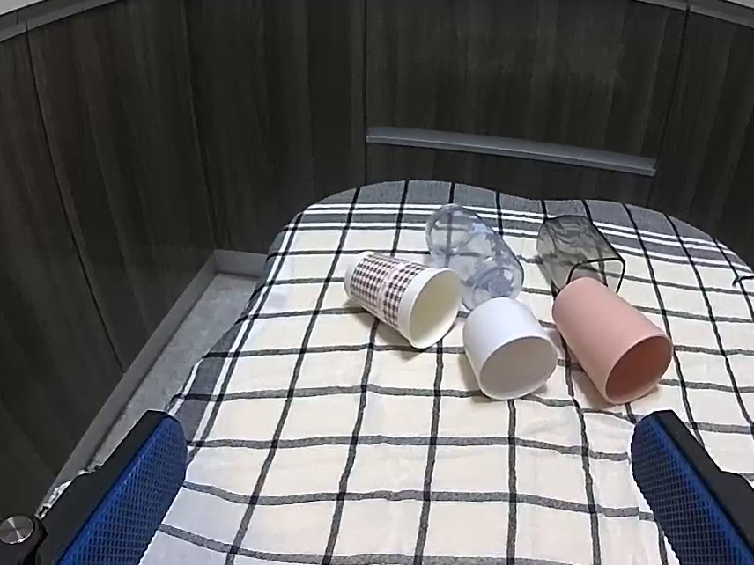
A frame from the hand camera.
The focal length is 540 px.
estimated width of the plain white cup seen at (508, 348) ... 66 millimeters
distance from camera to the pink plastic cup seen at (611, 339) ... 409 millimeters
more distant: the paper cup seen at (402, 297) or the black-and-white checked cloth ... the paper cup
